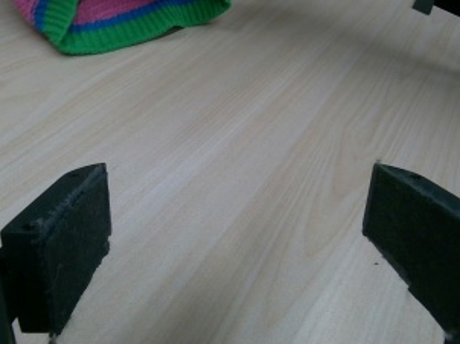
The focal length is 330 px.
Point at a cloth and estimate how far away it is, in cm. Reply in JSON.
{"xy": [98, 15], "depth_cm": 23.2}
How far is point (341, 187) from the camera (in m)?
0.191
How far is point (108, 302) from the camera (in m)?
0.132
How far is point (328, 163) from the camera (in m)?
0.201
